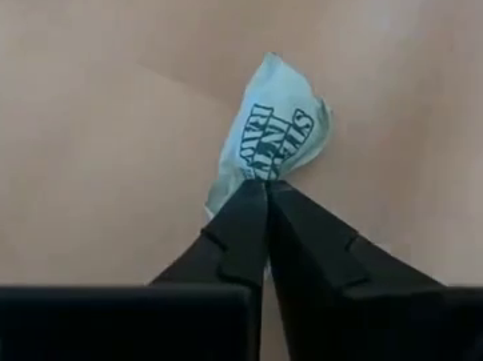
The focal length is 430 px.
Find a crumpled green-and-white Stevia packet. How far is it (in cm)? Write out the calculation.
Location: (274, 137)
Edges: (230, 132), (308, 162)
Size in pixels = √((308 - 230)² + (162 - 132)²) = 84 px
Real size ≈ 2.2 cm
Distance from the camera = focal length · real size / size in pixels = 430 · 2.2 / 84 = 11.3 cm
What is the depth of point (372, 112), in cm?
12.2
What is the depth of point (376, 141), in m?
0.118
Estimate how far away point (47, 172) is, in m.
0.121
